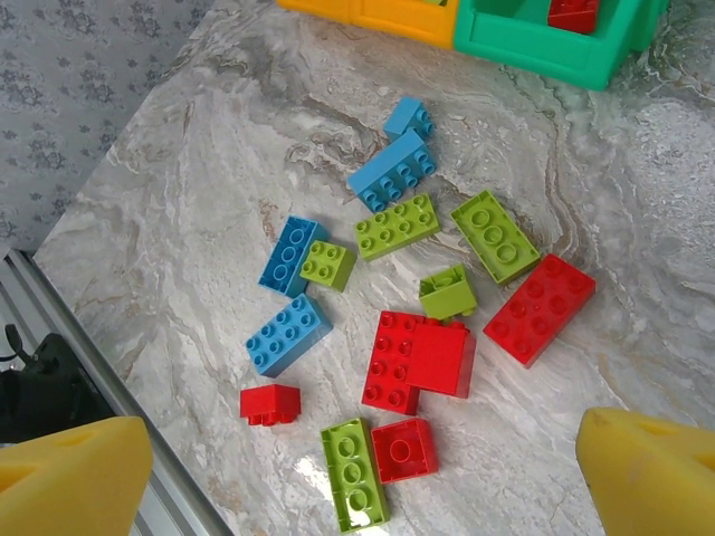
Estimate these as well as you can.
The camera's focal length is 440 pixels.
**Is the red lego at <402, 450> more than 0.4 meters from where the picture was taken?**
no

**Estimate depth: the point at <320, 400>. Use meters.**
~0.319 meters

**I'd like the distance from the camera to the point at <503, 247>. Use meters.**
~0.288 meters

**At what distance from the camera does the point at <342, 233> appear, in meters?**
~0.363 meters

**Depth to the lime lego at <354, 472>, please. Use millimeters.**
~282 millimeters

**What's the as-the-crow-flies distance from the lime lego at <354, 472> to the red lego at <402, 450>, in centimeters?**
~4.1 centimeters

